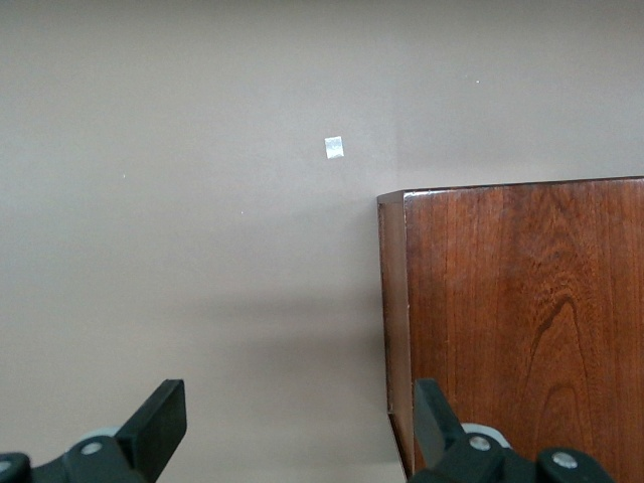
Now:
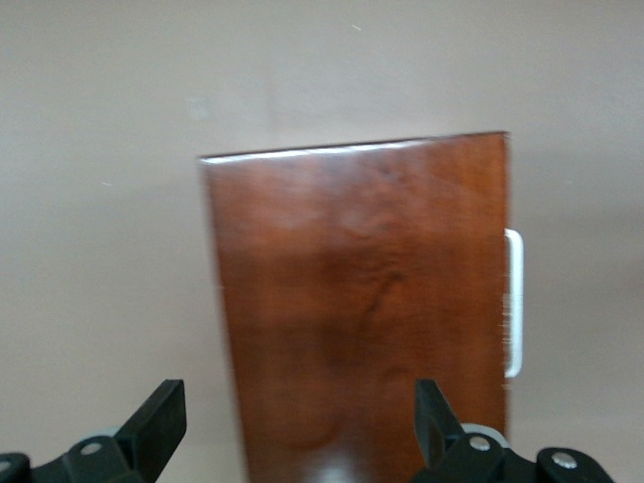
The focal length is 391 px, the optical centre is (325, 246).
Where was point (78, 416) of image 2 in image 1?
[192, 436]
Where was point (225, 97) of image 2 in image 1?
[358, 138]
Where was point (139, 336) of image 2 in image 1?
[259, 358]
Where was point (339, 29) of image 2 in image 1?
[461, 83]
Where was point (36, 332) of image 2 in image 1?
[160, 352]
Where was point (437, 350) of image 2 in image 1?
[599, 367]
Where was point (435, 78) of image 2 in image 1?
[544, 127]
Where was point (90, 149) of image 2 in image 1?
[229, 181]
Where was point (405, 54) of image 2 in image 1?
[518, 105]
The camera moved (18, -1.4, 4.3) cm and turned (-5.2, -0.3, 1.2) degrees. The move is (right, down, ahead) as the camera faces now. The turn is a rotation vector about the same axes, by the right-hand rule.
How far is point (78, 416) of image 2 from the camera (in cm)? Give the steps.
Match in image 1: (192, 436)
Lens distortion: small
Corrected for the turn = (192, 436) rotated by (5.2, 0.3, -1.2) degrees = (203, 396)
Disparity in x = 203 - 78 = 125 px
Pixels from centre = 203 - 325 = -122 px
Depth = (focal length × move right - pixels from centre × move ahead) / disparity = (391 × 18 - (-122) × 4.3) / 125 = (7038 - (-524.6)) / 125 = 7562.6 / 125 = 60.5 cm
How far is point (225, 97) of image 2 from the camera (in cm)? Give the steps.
Match in image 1: (358, 138)
Lens distortion: small
Corrected for the turn = (358, 138) rotated by (5.2, 0.3, -1.2) degrees = (358, 98)
Disparity in x = 358 - 225 = 133 px
Pixels from centre = 358 - 325 = 33 px
Depth = (focal length × move right - pixels from centre × move ahead) / disparity = (391 × 18 - 33 × 4.3) / 133 = (7038 - 141.9) / 133 = 6896.1 / 133 = 51.9 cm
